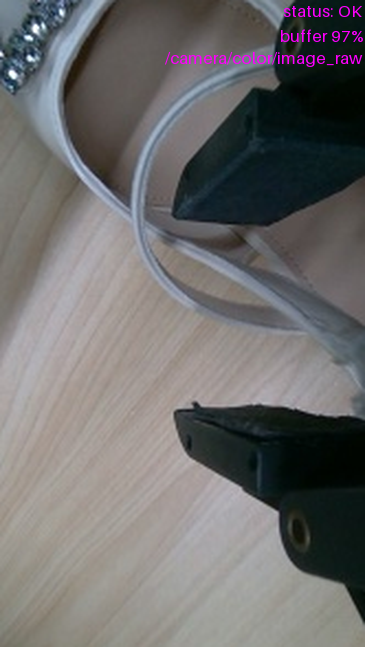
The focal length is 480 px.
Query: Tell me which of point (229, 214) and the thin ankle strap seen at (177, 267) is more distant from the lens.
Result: thin ankle strap seen at (177, 267)
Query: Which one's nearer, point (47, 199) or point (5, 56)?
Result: point (5, 56)
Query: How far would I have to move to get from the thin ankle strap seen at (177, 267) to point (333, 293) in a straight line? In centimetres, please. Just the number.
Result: 5.9
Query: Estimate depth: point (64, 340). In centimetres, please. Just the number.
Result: 19.5
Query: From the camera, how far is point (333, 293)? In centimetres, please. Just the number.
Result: 17.6
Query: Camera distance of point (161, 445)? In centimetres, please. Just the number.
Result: 19.8
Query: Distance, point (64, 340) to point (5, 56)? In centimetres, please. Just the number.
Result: 10.0
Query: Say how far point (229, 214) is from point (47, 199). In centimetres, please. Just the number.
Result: 10.9
